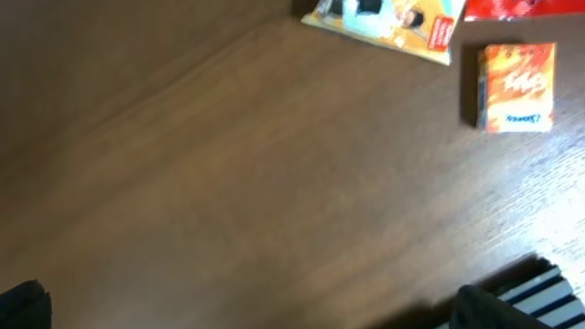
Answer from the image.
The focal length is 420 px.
Is it an upward or downward move in the gripper's image to point at the snack bag near (391, 3)? Return JSON.

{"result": "up"}

How big is the gap between the gripper tips and the orange packet near (515, 64)? Use cm. No need to be exact. Return JSON.

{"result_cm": 36}

How far left or right of the fingertips is the snack bag near (391, 3)? Use cm. No need to be exact. Return JSON. Positive means left.

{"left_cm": -12}

If we only count the gripper's forward direction, how far is the snack bag near (391, 3) from the fingertips? Use cm. No need to be exact. Return JSON.

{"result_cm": 31}

